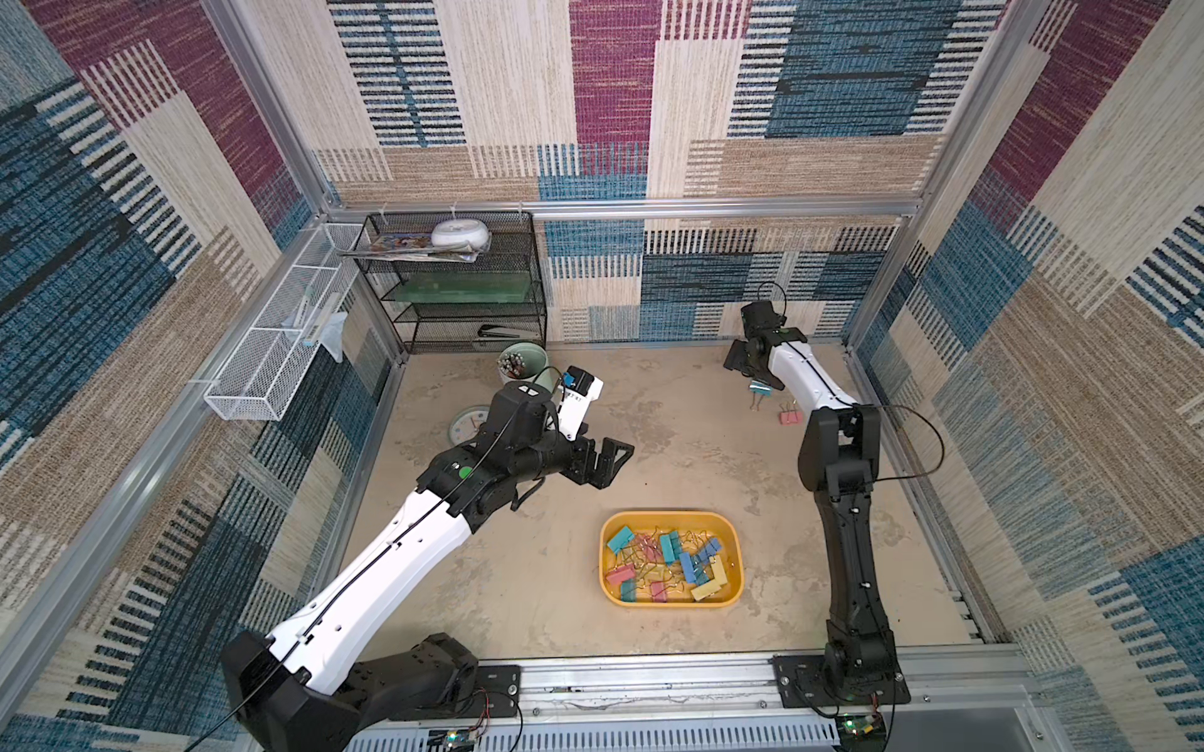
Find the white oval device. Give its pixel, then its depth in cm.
(454, 234), 90.5 cm
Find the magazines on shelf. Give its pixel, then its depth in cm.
(384, 245), 92.7 cm
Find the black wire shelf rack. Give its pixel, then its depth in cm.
(449, 281), 101.1 cm
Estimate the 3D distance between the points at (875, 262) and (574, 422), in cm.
87.2
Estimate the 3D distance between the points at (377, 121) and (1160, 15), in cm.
108.4
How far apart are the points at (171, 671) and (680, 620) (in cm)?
71.8
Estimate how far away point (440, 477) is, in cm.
49.9
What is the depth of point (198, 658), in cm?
65.6
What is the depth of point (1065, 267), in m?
0.68
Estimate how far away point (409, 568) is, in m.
0.45
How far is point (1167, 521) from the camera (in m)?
0.57
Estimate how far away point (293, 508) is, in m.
0.85
